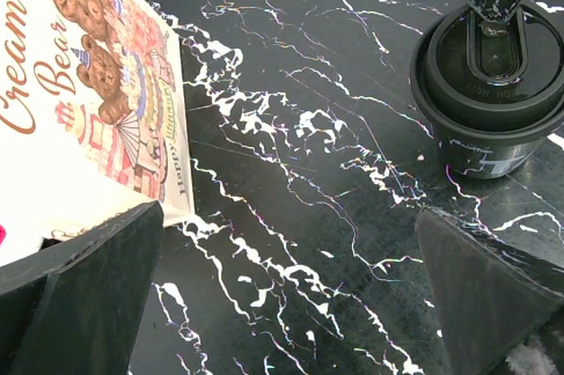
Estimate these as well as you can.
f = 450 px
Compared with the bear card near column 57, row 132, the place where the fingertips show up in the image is lower.
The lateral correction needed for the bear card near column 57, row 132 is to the left.
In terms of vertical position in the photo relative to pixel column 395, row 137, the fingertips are further down.
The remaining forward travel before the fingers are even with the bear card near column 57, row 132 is 101 mm.
